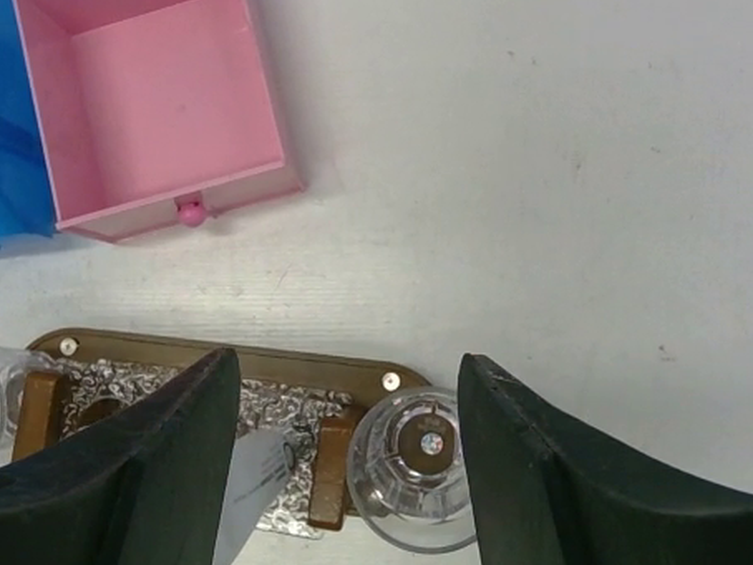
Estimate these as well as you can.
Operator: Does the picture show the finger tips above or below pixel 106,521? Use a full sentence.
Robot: In the picture, the finger tips are above pixel 106,521.
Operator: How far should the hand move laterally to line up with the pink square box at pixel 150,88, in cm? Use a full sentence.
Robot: The TCP must translate sideways to align with the pink square box at pixel 150,88, by 15.0 centimeters left.
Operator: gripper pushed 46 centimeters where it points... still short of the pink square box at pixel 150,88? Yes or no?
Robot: no
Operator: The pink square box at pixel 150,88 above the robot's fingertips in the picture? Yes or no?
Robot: Yes.
